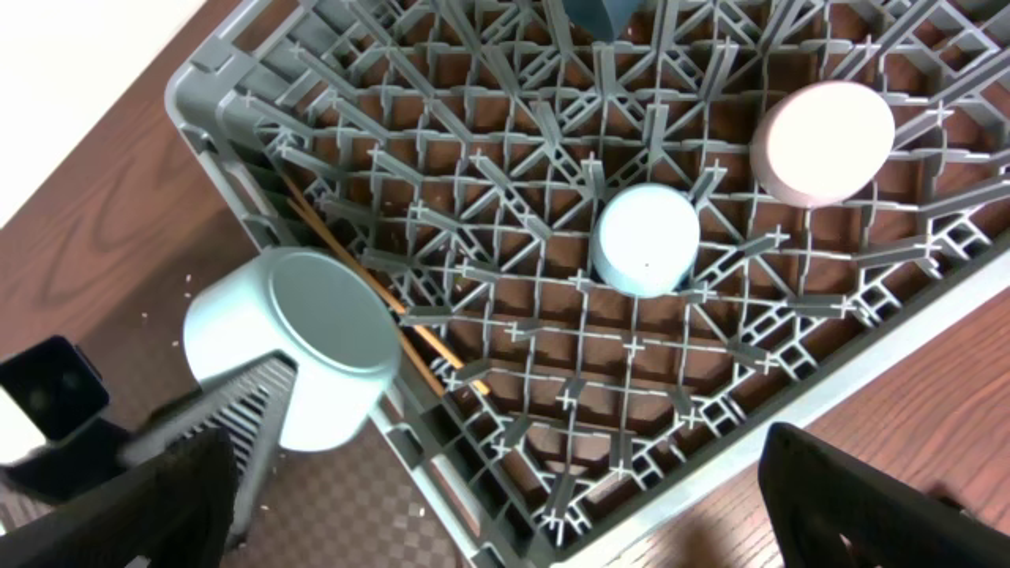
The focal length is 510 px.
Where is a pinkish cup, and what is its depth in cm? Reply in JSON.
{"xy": [821, 144], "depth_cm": 26.0}
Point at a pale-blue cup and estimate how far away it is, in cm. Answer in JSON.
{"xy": [647, 242], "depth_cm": 29.5}
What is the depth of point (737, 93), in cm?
37.1
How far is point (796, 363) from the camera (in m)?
0.356
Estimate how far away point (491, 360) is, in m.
0.412
